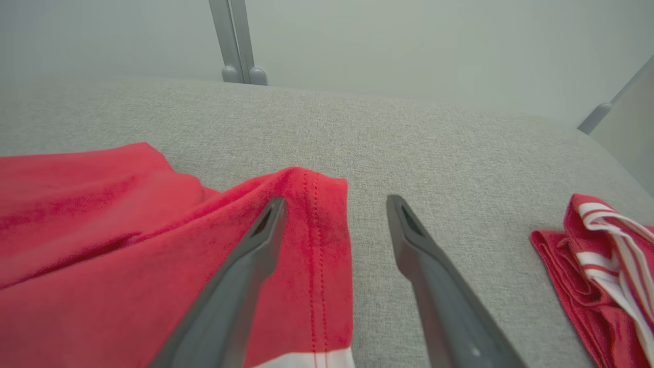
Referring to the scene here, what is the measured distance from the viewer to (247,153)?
223 millimetres

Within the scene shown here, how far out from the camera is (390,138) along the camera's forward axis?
0.845 feet

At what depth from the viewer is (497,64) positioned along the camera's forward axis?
0.585 metres

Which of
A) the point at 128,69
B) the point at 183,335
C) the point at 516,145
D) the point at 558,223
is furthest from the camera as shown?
the point at 128,69

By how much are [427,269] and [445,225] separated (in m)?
0.133

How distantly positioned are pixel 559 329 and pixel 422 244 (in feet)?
0.499

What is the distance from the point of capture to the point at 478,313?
59mm

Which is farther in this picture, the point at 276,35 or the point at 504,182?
the point at 276,35

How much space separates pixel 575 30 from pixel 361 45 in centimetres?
47.0

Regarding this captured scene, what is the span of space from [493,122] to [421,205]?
0.622ft

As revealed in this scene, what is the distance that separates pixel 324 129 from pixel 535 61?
0.632 m

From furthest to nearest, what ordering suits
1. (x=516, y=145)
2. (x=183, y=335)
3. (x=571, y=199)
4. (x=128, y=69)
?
(x=128, y=69)
(x=516, y=145)
(x=571, y=199)
(x=183, y=335)

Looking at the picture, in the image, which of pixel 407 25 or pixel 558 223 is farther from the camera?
pixel 407 25

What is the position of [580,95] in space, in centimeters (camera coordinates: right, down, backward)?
(67.2, -23.2, -63.2)

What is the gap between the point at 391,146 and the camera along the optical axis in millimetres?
247

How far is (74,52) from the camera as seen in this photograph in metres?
0.577

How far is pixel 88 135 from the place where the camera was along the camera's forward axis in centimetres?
22.4

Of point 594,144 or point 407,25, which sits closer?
point 594,144

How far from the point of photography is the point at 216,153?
22.0 centimetres

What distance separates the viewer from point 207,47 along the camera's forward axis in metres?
0.572

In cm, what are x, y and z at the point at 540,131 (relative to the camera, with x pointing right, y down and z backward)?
(26.8, -6.4, -30.7)

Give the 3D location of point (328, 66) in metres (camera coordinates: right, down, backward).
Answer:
(0.004, -0.278, -0.601)

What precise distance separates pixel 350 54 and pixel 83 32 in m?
0.618
